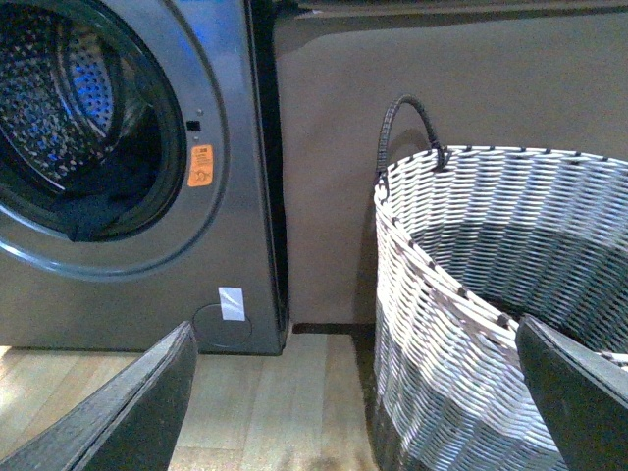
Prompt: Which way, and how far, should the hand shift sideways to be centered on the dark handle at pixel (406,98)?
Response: Probably 103 millimeters to the right.

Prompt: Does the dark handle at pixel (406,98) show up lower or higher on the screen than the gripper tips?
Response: In the photo, the dark handle at pixel (406,98) appears higher than the gripper tips.

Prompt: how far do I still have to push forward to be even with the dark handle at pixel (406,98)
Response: Approximately 422 millimeters.

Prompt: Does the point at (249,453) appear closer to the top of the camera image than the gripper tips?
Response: No.

